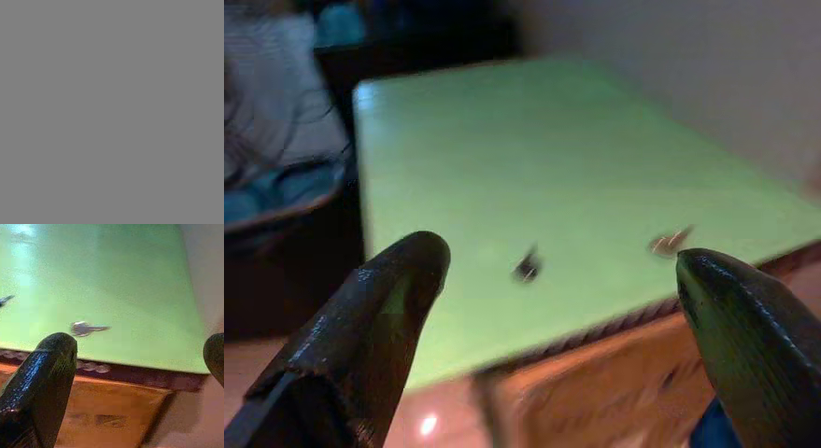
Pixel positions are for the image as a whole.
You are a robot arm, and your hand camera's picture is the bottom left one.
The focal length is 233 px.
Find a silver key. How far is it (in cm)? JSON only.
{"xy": [86, 329], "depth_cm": 32.6}
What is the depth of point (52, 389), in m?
0.071
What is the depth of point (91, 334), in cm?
32.2
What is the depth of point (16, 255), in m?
0.429
